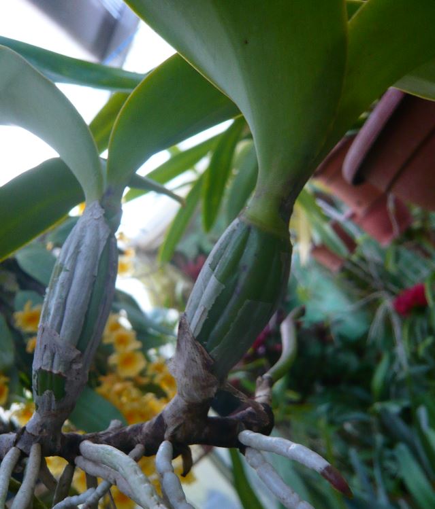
Straight-line distance, the terracotta pot at pixel (364, 199) to the dried papery sheath at pixel (73, 318)?
1: 31.0 cm
2: 45.4 cm
3: 66.7 cm
4: 97.8 cm
Answer: 2
Checking: how far is the dried papery sheath at pixel (73, 318) from my camera right now?
1: 101.9 cm
2: 17.3 cm
3: 56.5 cm
4: 31.3 cm
Answer: 4
Measure the straight-line distance from the white aerial root at pixel (295, 455) to the point at (259, 321).
1: 6.1 cm
2: 2.2 cm
3: 3.7 cm
4: 10.3 cm
Answer: 1
Distance from the point at (55, 13) to the point at (268, 152)?
1: 28.7 cm
2: 18.4 cm
Answer: 1
What's the distance to the white aerial root at pixel (295, 455) from the camera position?
1: 74.1 cm
2: 26.6 cm
3: 44.4 cm
4: 123.6 cm
Answer: 2
which one closer to camera, the terracotta pot at pixel (364, 199) or the point at (268, 152)?
1: the point at (268, 152)
2: the terracotta pot at pixel (364, 199)
Answer: 1
